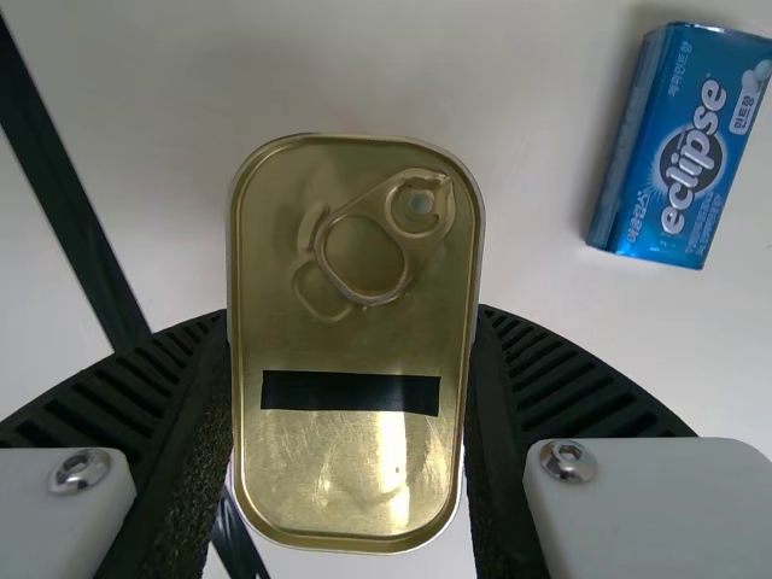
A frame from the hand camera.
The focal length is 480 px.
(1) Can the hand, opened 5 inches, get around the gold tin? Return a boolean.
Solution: true
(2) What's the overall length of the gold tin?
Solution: 3.7 inches
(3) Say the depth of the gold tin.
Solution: 3.9 inches
